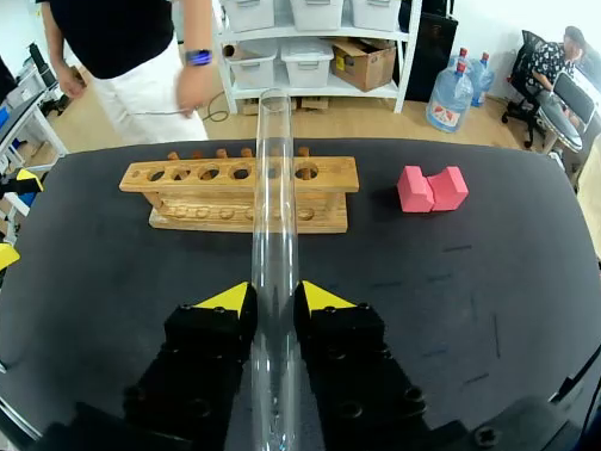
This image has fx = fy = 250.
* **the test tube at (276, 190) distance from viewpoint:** 11.3 cm.
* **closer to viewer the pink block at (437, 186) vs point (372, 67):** The pink block at (437, 186).
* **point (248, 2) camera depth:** 87.6 cm.
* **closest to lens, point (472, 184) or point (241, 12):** Point (472, 184).
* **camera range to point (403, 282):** 25.2 cm.
